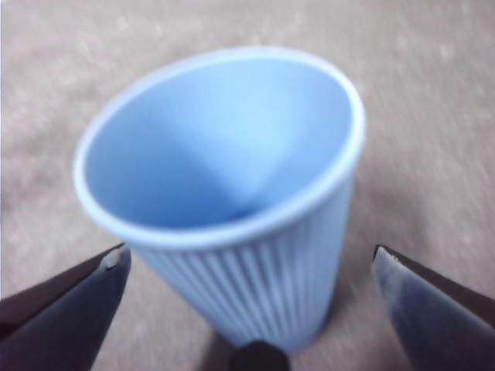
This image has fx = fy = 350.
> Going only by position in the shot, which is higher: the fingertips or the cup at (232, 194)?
The cup at (232, 194) is higher in the shot.
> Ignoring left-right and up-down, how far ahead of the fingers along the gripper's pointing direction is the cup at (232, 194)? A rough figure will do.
Looking down the gripper's axis, the fingertips are behind the cup at (232, 194) by 4 cm.
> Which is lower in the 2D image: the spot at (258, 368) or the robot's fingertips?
In the 2D image, the spot at (258, 368) appears lower than the robot's fingertips.
